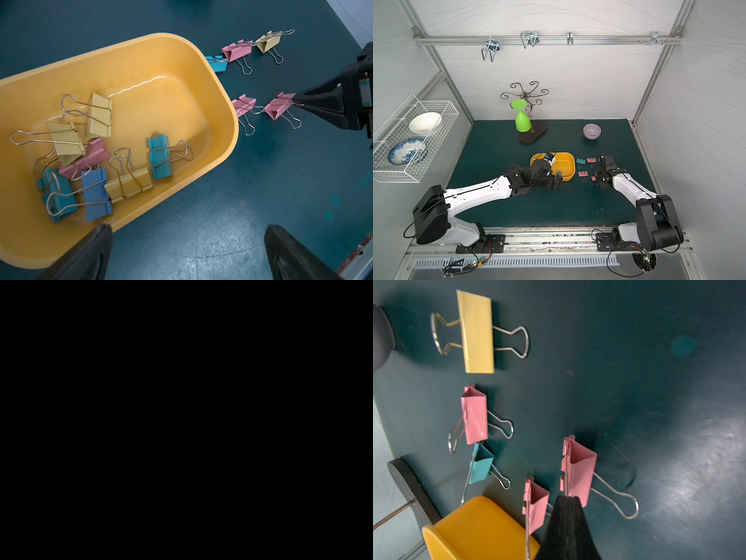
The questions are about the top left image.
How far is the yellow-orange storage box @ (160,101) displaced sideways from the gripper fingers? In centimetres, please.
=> 4.2 cm left
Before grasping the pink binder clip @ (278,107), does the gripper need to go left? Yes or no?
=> no
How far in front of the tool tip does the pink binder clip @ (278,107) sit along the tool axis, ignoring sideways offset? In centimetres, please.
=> 19.9 cm
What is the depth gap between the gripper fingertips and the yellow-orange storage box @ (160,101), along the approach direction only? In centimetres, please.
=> 18.0 cm
